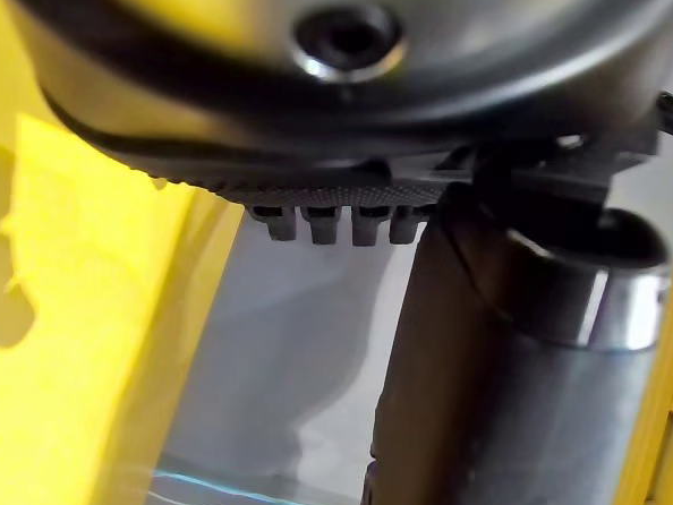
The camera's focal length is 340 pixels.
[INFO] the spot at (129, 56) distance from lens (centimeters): 4.4
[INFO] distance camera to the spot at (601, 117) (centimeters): 4.6
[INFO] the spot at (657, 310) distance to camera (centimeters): 4.0
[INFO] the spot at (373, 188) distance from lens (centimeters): 7.2
